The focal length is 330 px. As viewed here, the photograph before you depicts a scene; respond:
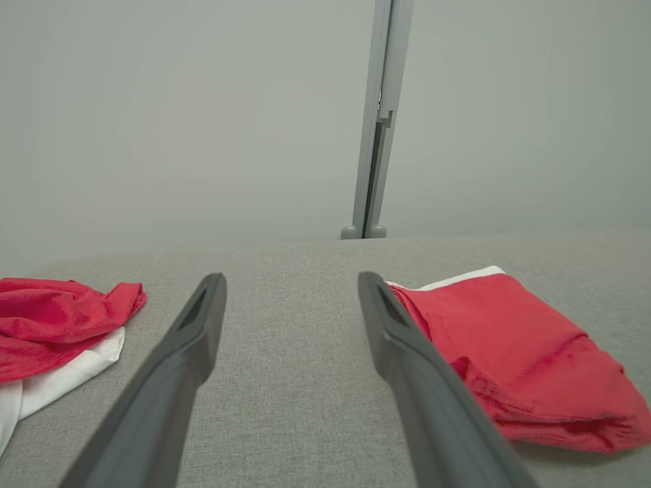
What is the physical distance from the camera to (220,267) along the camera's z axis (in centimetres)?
40.5

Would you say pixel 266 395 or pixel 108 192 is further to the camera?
pixel 108 192

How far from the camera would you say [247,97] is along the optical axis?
65.9 cm

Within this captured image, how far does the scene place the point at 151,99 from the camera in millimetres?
626

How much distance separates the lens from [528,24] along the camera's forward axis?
68.4 centimetres

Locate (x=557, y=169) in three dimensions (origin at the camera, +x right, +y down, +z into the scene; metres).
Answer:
(0.568, -0.183, 0.850)

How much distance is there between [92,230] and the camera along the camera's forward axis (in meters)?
0.720

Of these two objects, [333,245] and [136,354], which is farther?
[333,245]

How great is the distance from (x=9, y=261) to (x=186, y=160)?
50.6cm

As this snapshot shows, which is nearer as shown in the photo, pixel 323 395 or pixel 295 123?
pixel 323 395

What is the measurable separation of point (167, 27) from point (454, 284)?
0.640 meters

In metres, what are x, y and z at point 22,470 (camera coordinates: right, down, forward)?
(-0.191, 0.142, 0.180)

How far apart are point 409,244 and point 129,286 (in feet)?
1.178

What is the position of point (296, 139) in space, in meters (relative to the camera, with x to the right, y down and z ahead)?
(-0.061, -0.222, 0.713)

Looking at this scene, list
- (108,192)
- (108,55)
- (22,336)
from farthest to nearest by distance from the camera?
(108,192) > (108,55) > (22,336)

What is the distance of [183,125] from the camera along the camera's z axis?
2.160 ft

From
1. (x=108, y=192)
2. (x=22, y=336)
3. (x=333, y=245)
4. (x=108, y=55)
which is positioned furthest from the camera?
(x=108, y=192)

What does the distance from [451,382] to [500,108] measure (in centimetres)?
83.8

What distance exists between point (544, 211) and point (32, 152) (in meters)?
1.202

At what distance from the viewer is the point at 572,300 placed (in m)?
0.364

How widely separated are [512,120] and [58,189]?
1.004m

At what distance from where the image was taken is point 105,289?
1.159 ft

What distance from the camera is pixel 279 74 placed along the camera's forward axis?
0.650 m
